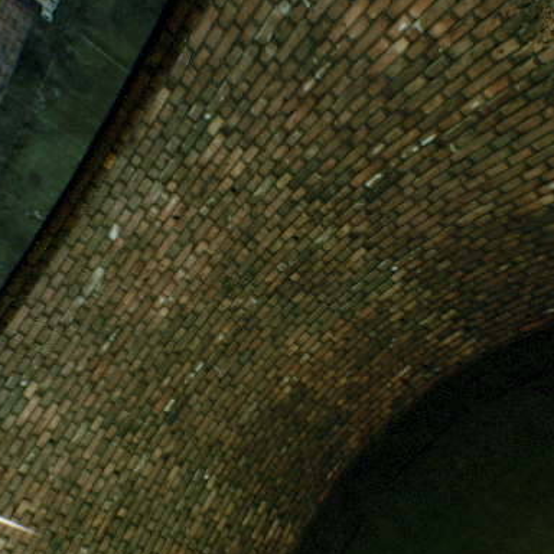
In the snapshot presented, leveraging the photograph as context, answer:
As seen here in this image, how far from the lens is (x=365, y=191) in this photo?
13.2 feet

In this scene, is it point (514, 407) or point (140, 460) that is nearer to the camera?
point (140, 460)

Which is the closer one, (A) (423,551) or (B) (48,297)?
(B) (48,297)

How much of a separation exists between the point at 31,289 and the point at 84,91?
1.95 metres

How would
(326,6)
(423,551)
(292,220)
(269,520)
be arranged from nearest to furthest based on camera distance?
(326,6) → (292,220) → (269,520) → (423,551)

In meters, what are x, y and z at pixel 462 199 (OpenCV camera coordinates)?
(1.51, -0.62, 3.93)

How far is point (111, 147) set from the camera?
3991 mm

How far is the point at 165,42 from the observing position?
3.50m

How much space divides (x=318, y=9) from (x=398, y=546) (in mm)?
6163

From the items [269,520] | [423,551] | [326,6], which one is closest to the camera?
[326,6]

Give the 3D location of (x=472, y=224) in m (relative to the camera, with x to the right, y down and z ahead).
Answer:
(1.65, -0.43, 4.08)

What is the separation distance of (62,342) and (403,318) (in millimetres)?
3461

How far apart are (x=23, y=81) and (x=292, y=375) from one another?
145 inches

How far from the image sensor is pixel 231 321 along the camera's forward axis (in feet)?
15.7

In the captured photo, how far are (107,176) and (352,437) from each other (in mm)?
3990

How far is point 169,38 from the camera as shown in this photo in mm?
3477

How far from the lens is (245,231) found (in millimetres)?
4376

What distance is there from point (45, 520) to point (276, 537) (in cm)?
263

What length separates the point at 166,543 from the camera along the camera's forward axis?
15.8 ft

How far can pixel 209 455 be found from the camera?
5054 mm

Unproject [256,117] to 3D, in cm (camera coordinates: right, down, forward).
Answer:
(-18, -125, 377)

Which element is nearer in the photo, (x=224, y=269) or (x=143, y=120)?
(x=143, y=120)

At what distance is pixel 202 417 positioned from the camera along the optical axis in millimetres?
4980
